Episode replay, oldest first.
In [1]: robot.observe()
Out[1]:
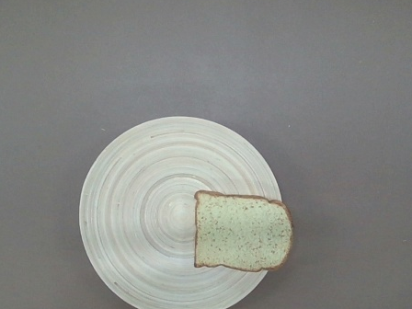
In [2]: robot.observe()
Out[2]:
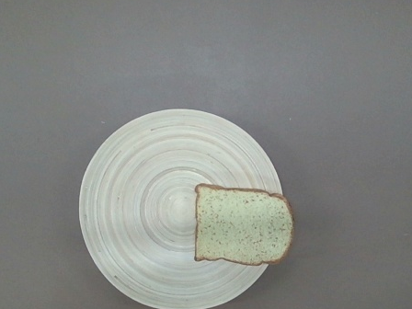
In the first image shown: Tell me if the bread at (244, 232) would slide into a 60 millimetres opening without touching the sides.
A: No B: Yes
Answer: A
